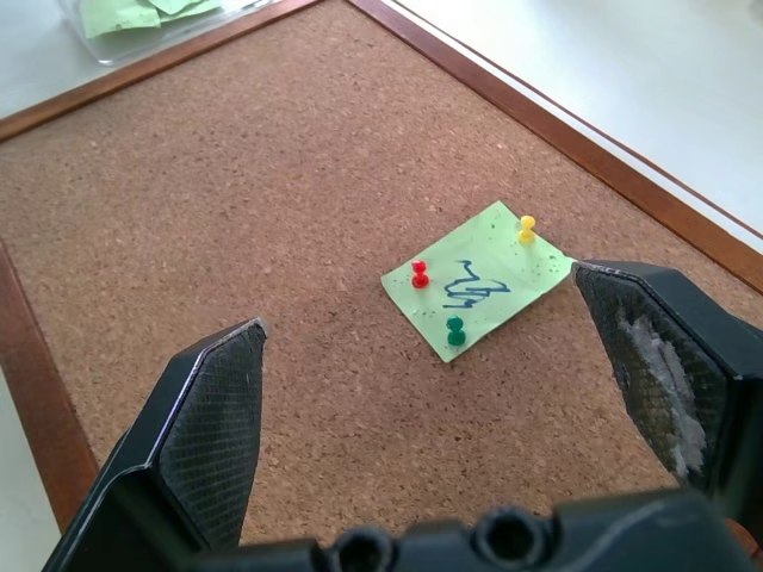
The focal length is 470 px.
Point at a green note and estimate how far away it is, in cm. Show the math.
Location: (485, 277)
Endpoints: (449, 233), (508, 317)
Size in pixels = sqrt((508 - 449)^2 + (317 - 233)^2) = 103 px
Physical size ≈ 5.1 cm
Depth = focal length * physical size / size in pixels = 470 * 5.1 / 103 = 23.3 cm
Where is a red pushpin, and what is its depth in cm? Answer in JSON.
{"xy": [420, 280], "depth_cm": 22.2}
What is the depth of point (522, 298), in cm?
21.9
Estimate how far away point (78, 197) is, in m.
0.251
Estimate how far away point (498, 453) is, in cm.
18.5
